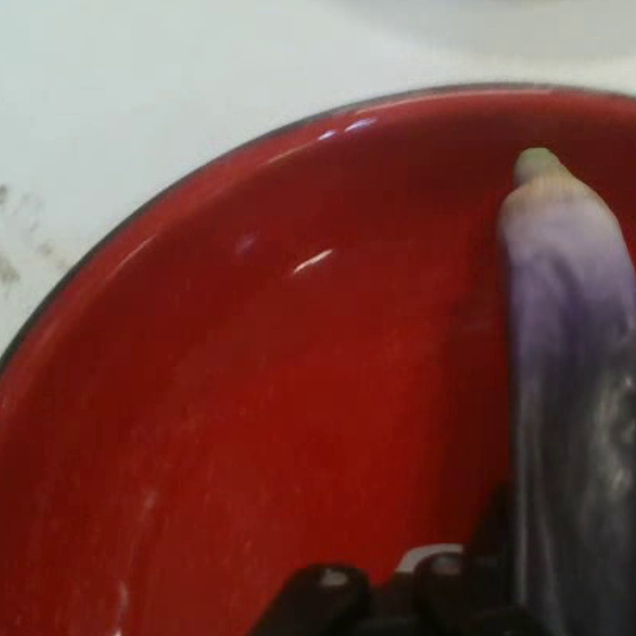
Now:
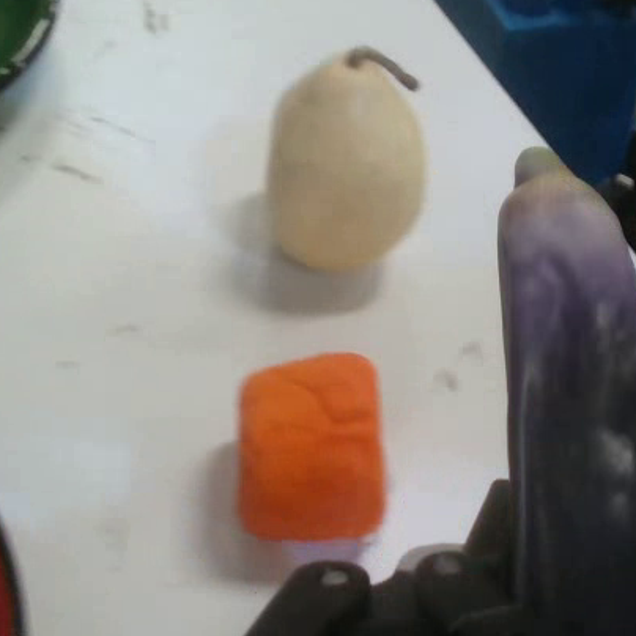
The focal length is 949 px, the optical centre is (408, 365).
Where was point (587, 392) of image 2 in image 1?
moved
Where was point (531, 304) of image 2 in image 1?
moved
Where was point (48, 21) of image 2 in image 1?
out of view
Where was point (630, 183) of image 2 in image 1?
out of view
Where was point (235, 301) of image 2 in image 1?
out of view
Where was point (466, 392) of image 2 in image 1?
out of view
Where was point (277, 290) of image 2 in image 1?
out of view
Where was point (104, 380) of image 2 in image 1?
out of view
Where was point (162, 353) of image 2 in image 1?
out of view
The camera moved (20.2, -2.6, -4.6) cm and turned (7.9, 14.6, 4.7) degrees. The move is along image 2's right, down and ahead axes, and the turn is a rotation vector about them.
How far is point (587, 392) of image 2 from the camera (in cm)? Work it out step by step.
Same point in image 1: it moved, so can't triangulate
Depth ≈ 16.5 cm
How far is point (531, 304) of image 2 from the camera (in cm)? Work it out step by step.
Same point in image 1: it moved, so can't triangulate
Depth ≈ 17.4 cm
